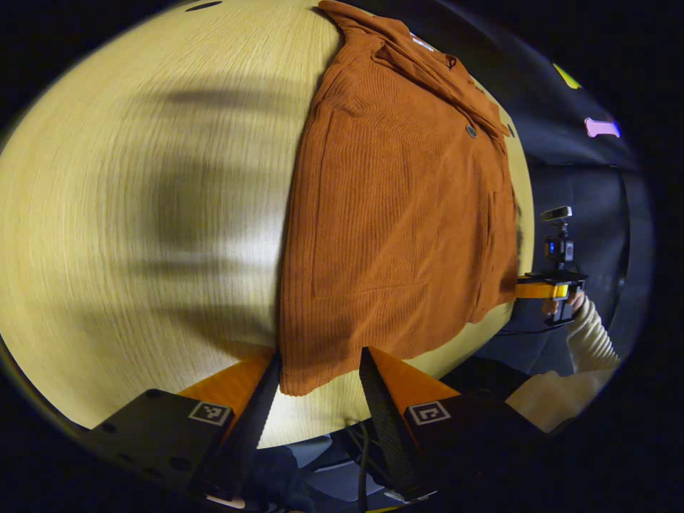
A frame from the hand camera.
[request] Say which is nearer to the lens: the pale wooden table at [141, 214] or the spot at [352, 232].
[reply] The pale wooden table at [141, 214] is in front.
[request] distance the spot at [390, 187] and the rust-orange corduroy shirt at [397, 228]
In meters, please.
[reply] About 0.036 m.
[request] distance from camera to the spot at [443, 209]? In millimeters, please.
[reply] 205 mm, roughly.
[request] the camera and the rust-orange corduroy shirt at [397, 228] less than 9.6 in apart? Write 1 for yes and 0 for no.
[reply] 1
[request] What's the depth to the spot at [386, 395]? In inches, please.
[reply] 3.4 in, roughly.
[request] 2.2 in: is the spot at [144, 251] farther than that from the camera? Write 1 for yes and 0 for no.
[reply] 1
